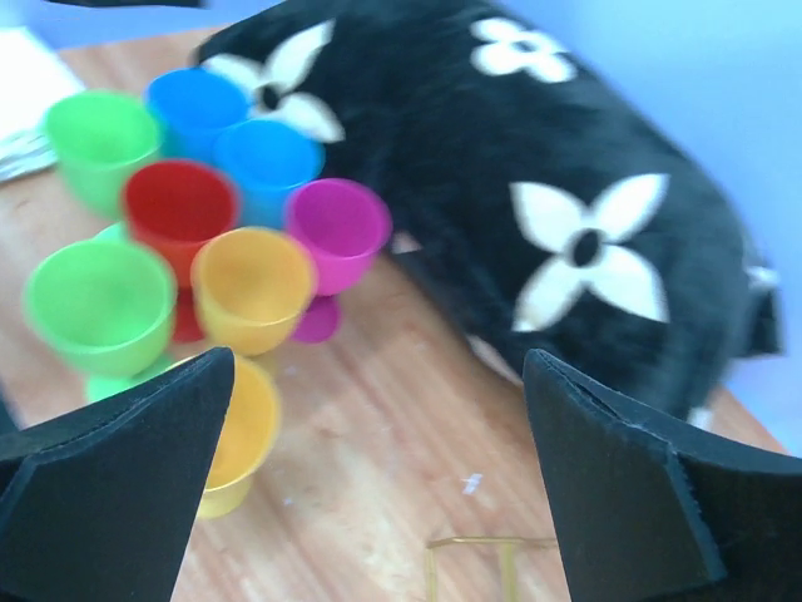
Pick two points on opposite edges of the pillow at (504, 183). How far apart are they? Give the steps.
Physical size ~ 27.5 cm
Edges: (412, 273), (605, 85)
Size in the image = sqrt((605 - 412)**2 + (273 - 85)**2) = 269 px
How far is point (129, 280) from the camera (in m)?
0.356
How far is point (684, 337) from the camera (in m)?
0.407
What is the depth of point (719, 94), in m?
0.548
